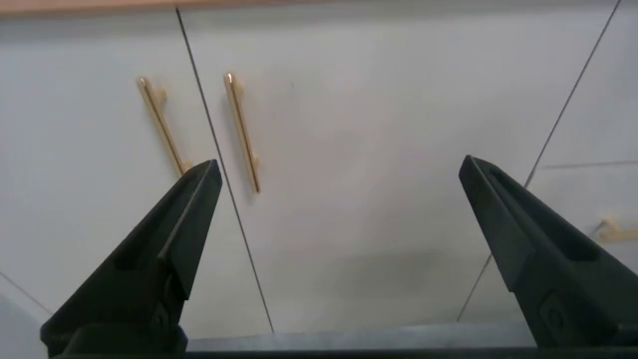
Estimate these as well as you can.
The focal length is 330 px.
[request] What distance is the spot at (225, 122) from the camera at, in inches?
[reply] about 12.5 inches
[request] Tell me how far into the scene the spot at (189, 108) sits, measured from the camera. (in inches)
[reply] about 12.0 inches
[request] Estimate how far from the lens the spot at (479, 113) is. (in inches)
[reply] about 12.7 inches
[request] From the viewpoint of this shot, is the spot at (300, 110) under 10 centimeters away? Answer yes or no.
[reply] no
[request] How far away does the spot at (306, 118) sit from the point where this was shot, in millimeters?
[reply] about 317 millimeters
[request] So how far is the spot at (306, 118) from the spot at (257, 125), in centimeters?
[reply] about 4.8 centimeters
